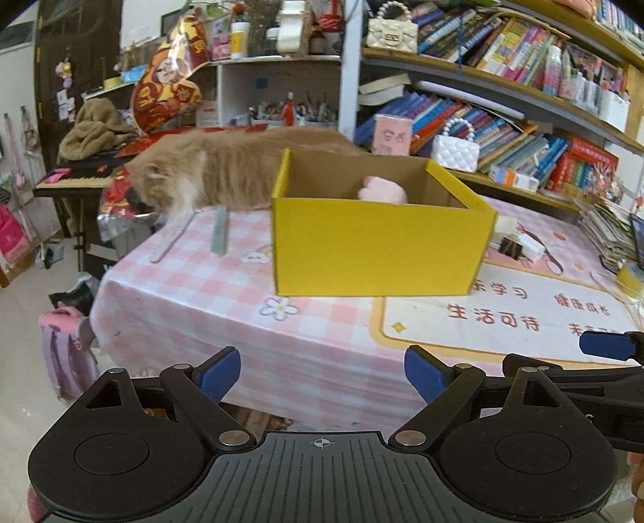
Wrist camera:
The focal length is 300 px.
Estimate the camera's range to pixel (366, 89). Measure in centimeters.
Pixel (366, 89) sits about 67.4 cm away.
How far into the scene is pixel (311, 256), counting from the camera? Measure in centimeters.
Its depth is about 30.6 cm.
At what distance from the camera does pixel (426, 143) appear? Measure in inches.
It's 29.0 in away.
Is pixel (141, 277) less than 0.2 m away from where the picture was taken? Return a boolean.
false
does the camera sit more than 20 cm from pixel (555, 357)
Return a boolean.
true
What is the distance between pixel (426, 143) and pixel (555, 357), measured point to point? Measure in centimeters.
65.7 cm
